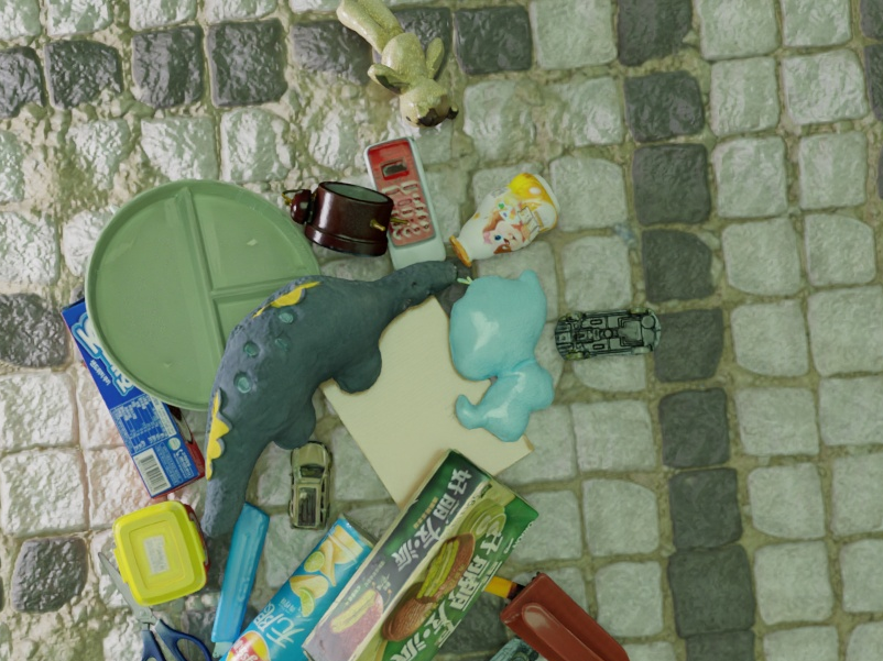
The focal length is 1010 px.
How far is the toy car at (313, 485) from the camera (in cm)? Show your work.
Opposite edges: (311, 441), (309, 530)
Actual span: about 8.9 cm
Apparent span = sqrt((311 - 309)^2 + (530 - 441)^2) = 89 px
Depth = focal length * actual span / apparent span = 1010 * 8.9 / 89 = 101.0 cm
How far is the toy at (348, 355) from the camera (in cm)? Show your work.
Opposite edges: (456, 268), (202, 530)
Actual span: about 34.3 cm
Apparent span = sqrt((456 - 202)^2 + (530 - 268)^2) = 365 px
Depth = focal length * actual span / apparent span = 1010 * 34.3 / 365 = 94.9 cm
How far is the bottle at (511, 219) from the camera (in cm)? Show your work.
Opposite edges: (456, 254), (552, 190)
Actual span: about 11.4 cm
Apparent span = sqrt((552 - 456)^2 + (254 - 190)^2) = 115 px
Depth = focal length * actual span / apparent span = 1010 * 11.4 / 115 = 100.1 cm
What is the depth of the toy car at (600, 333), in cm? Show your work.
Opposite edges: (554, 338), (661, 327)
Actual span: about 10.8 cm
Apparent span = sqrt((661 - 554)^2 + (338 - 327)^2) = 108 px
Depth = focal length * actual span / apparent span = 1010 * 10.8 / 108 = 101.0 cm
